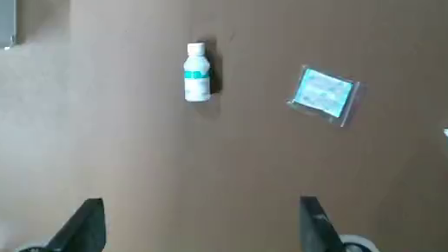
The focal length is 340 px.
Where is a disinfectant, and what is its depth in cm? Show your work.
Location: (196, 66)
Edges: (196, 42), (197, 101)
Size in pixels = sqrt((197 - 196)^2 + (101 - 42)^2) = 59 px
True size ≈ 10.1 cm
Depth = focal length * true size / size in pixels = 340 * 10.1 / 59 = 58.2 cm
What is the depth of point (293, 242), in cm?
68.3
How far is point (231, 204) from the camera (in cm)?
66.9
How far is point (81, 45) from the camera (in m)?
0.62
